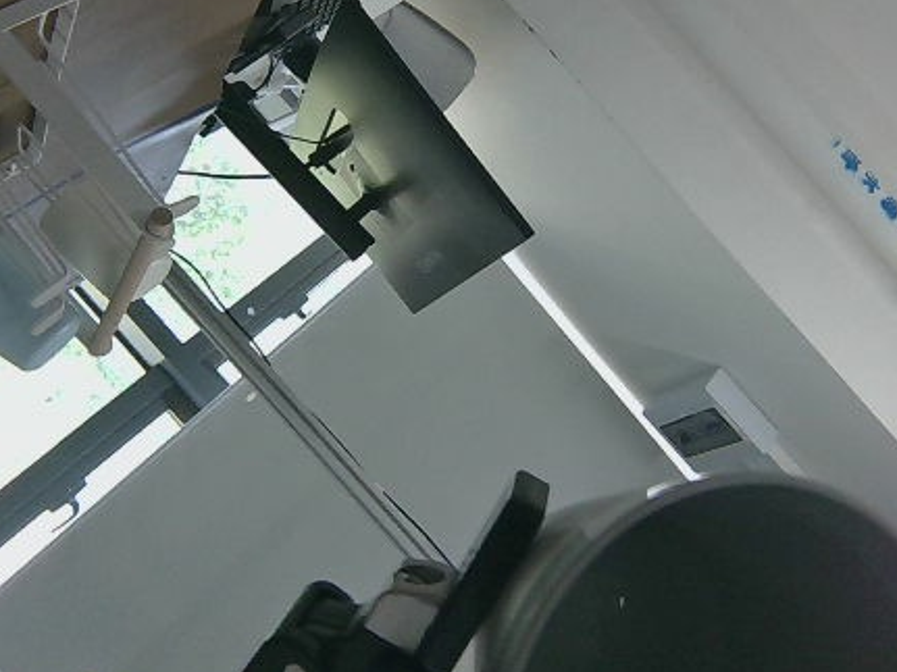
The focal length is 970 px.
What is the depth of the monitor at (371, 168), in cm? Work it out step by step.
Actual size ≈ 31.2 cm
Endpoints: (306, 83), (459, 283)
Size in the image = sqrt((459 - 306)^2 + (283 - 83)^2) = 252 px
Depth = focal length * actual size / size in the image = 970 * 31.2 / 252 = 120.1 cm
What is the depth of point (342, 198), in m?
1.353
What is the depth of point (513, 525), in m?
0.223
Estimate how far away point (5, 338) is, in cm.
66.9
